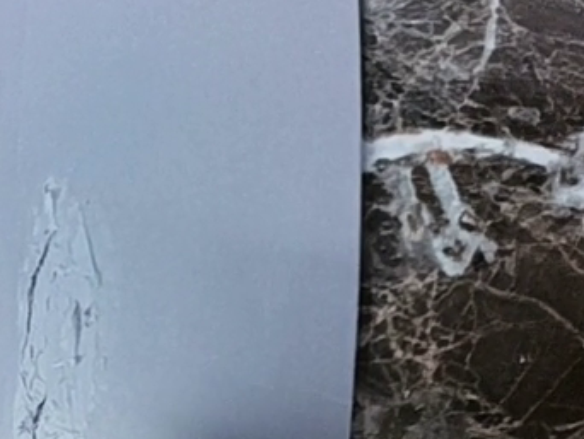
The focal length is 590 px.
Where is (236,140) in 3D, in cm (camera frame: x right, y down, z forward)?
(-1.1, -1.6, 11.7)

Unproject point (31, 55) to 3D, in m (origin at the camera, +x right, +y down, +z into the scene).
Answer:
(-0.069, -0.045, 0.142)

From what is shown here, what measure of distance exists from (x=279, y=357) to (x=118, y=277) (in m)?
0.039

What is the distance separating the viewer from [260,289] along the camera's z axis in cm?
11.0

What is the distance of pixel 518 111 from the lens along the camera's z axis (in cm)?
10.1

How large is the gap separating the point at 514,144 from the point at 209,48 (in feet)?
0.220

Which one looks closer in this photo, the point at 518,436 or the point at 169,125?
the point at 518,436

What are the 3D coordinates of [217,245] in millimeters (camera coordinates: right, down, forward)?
(-15, 5, 114)

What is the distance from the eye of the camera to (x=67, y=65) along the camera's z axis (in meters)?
0.137

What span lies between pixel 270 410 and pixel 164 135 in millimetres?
61

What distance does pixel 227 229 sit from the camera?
0.114 m

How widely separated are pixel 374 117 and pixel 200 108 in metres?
0.037

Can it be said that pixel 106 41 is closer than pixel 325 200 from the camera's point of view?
No

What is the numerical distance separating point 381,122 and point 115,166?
0.059 meters

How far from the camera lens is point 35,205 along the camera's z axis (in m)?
0.132

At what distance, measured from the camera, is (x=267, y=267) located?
11.0cm

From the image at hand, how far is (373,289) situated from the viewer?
0.342 feet

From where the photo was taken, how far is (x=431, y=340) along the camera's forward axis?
9.9cm

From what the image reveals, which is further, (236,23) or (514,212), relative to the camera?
(236,23)

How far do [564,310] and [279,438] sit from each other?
0.183ft

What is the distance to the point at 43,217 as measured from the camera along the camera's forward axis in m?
0.130
